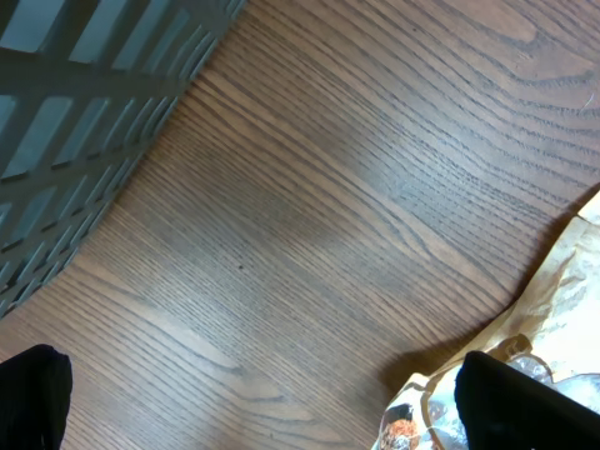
* **end effector to the beige snack bag at (x=573, y=335) axial:** 110mm
* **the beige snack bag at (x=573, y=335) side-to-side offset:** 182mm right
